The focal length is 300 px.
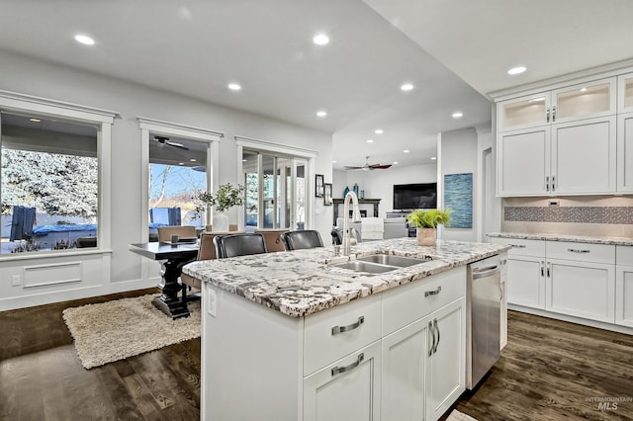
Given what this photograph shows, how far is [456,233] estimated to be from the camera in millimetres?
6555

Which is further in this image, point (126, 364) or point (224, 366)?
point (126, 364)

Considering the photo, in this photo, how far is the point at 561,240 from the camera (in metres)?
3.11

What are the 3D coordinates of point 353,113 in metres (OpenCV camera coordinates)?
(0.66, -1.73, 5.38)

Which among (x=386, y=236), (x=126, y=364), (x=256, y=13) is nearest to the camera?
(x=126, y=364)

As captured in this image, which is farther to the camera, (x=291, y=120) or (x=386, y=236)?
(x=386, y=236)

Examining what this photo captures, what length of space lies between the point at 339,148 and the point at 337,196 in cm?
473

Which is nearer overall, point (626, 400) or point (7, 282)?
point (626, 400)

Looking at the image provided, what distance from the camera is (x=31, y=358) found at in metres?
2.29

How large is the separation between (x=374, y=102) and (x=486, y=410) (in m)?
4.21

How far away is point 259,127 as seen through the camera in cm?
555

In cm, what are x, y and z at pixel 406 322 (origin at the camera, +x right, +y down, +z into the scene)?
(39, 49, 133)

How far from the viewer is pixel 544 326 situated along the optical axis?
3004 mm

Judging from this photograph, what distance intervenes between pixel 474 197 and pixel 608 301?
140 inches

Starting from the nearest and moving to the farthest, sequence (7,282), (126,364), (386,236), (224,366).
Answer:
(224,366), (126,364), (7,282), (386,236)

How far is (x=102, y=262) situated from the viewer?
3.88 meters

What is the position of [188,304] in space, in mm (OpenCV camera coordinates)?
(-1523, 1123, 3600)

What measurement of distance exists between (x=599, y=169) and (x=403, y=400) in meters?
3.32

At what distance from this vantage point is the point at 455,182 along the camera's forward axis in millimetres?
6465

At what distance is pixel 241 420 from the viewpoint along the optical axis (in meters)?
1.16

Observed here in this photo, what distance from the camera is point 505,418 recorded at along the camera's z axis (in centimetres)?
167

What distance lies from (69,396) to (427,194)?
36.2ft

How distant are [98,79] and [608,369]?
5890 millimetres
